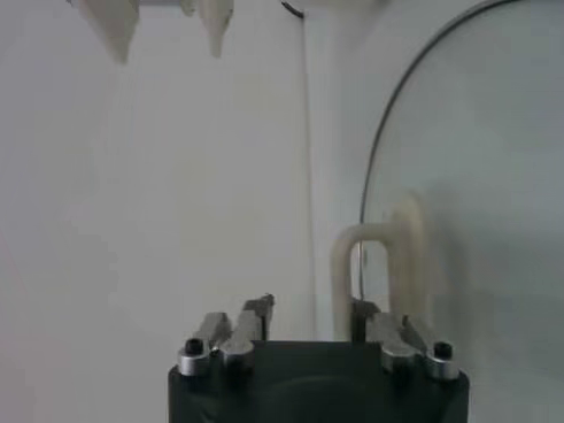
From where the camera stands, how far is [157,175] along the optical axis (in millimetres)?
536

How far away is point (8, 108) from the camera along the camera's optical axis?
1.670ft

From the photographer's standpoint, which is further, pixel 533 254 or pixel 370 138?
pixel 370 138

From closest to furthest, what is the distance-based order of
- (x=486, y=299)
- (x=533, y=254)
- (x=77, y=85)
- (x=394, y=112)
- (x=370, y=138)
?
(x=533, y=254)
(x=486, y=299)
(x=394, y=112)
(x=370, y=138)
(x=77, y=85)

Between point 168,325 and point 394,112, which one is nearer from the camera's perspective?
point 394,112

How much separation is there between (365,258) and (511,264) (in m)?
0.175

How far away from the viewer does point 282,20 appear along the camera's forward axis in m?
0.553

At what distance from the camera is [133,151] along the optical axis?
53.2 cm

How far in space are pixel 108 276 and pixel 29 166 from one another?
0.181m

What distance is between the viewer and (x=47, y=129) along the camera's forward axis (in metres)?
0.516

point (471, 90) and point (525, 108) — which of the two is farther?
point (471, 90)

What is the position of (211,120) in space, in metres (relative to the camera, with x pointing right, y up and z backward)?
(-0.100, 0.130, -0.544)

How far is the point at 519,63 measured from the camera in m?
0.159

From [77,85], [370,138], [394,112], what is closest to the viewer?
[394,112]

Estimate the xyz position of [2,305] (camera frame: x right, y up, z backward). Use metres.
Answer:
(-0.372, -0.125, -0.510)

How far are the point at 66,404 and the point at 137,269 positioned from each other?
20.5cm

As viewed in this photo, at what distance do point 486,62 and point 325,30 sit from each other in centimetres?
29.2

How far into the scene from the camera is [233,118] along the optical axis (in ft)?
1.798

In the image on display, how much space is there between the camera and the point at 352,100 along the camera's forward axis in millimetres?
361

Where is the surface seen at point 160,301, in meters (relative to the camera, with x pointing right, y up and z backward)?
(-0.171, -0.127, -0.536)

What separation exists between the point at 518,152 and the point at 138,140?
1.589 ft

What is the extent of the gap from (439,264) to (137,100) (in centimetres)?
46.5

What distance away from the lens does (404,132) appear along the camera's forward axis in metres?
0.261
